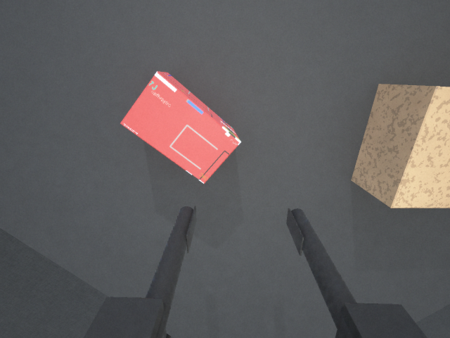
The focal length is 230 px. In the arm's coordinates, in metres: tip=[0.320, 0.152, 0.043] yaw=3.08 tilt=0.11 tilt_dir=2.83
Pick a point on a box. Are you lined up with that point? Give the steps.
Box: at (181, 127)
Spot straight below the gripper: (229, 171)
Offset right in the image ≈ -0.039 m
Offset up in the image ≈ 0.054 m
Image right, in the arm's axes = (cos(yaw), sin(yaw)) = (cos(3.08), sin(3.08)) = (-0.998, 0.062)
Image up, in the arm's axes = (-sin(yaw), cos(yaw)) = (-0.062, -0.998)
Move = offset right × image right + offset up × image up = -0.039 × (-0.998, 0.062) + 0.054 × (-0.062, -0.998) = (0.036, -0.056) m
New position = tip + move = (0.320, 0.152) + (0.036, -0.056) = (0.356, 0.096) m
Distance to move = √(0.036² + (-0.056)²) = 0.067 m
Lined up (within 0.02 m)? 0.067 ≥ 0.02, so no
